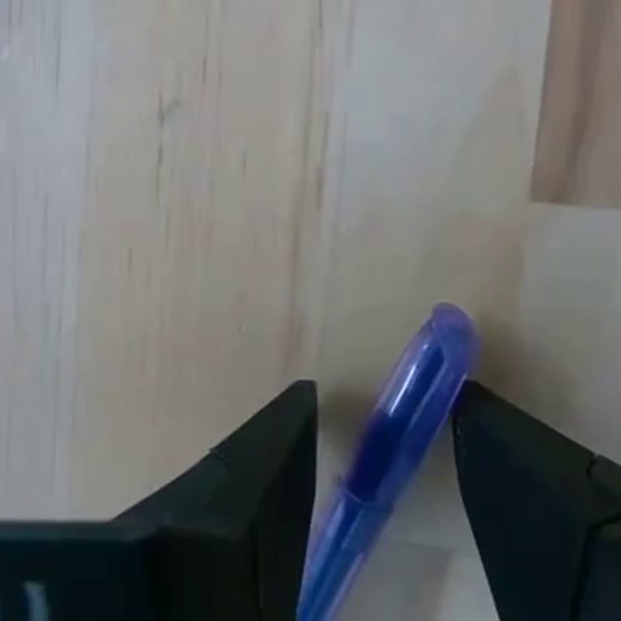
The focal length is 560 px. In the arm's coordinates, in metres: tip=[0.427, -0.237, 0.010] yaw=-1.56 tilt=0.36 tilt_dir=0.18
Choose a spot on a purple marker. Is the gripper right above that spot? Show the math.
Purple marker: at (399, 433)
Where the gripper would land: (393, 413)
Offset right in the picture ≈ 0.001 m
Offset up in the picture ≈ -0.001 m
Picture right, in the arm's axes = (cos(yaw), sin(yaw)) = (cos(-1.56), sin(-1.56)) = (0.011, -1.000)
Picture up, in the arm's axes = (-sin(yaw), cos(yaw)) = (1.000, 0.011)
Move = offset right × picture right + offset up × picture up = 0.001 × (0.011, -1.000) + (-0.001) × (1.000, 0.011) = (-0.001, -0.001) m
New position = tip + move = (0.427, -0.237) + (-0.001, -0.001) = (0.426, -0.238) m
Distance to move = √((-0.001)² + (-0.001)²) = 0.001 m
Lined up (within 0.02 m)? 0.001 < 0.02, so yes
